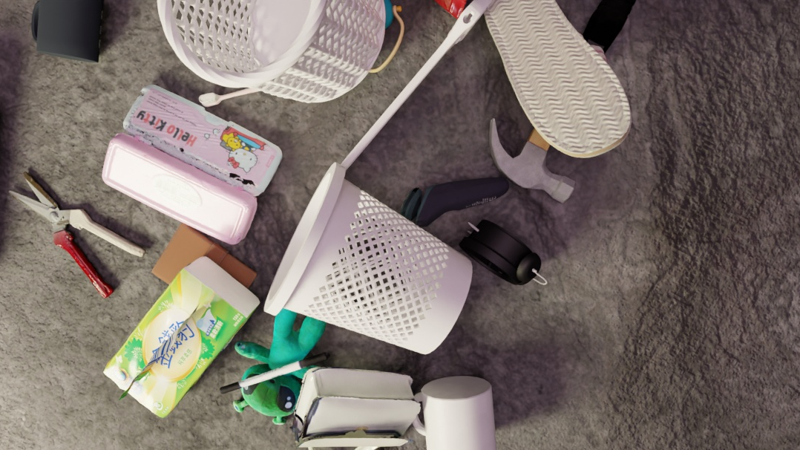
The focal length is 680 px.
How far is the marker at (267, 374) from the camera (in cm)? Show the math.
Edges: (220, 391), (329, 355)
Actual span parallel to the image plane ≈ 14.7 cm
Span in pixels = √((329 - 220)² + (391 - 355)²) = 115 px
Distance from the camera = focal length × actual span / span in pixels = 680 × 14.7 / 115 = 86.9 cm
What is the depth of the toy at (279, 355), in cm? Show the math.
Edges: (290, 310), (252, 409)
Actual span parallel to the image plane ≈ 14.1 cm
Span in pixels = √((290 - 252)² + (409 - 310)²) = 106 px
Distance from the camera = focal length × actual span / span in pixels = 680 × 14.1 / 106 = 90.5 cm
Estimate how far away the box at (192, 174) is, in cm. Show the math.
Edges: (112, 138), (256, 209)
Actual span parallel to the image plane ≈ 20.6 cm
Span in pixels = √((256 - 112)² + (209 - 138)²) = 161 px
Distance from the camera = focal length × actual span / span in pixels = 680 × 20.6 / 161 = 87.0 cm
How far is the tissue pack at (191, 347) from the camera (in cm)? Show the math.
Edges: (230, 275), (132, 397)
Actual span parallel to the image plane ≈ 19.8 cm
Span in pixels = √((230 - 132)² + (397 - 275)²) = 156 px
Distance from the camera = focal length × actual span / span in pixels = 680 × 19.8 / 156 = 86.3 cm
